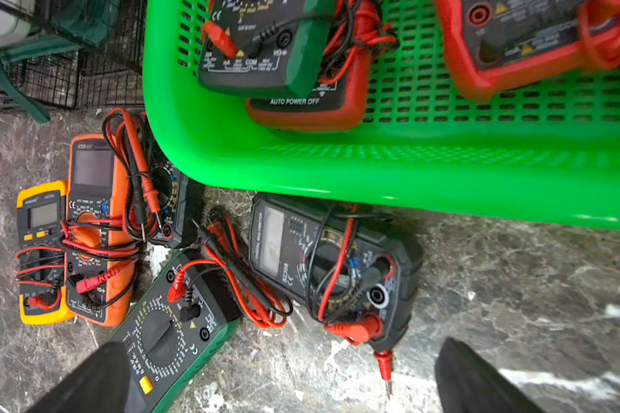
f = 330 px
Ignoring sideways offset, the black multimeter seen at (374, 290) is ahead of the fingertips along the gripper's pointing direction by 3.0 inches.
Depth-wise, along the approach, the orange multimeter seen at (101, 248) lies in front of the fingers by 6.9 inches.
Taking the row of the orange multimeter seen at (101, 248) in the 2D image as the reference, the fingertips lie below it.
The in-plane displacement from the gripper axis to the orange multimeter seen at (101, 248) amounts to 6.5 inches to the left and 4.0 inches down.
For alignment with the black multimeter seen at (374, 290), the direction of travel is right.
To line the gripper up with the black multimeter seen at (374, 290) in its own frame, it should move 2.0 inches to the right and 1.9 inches down.
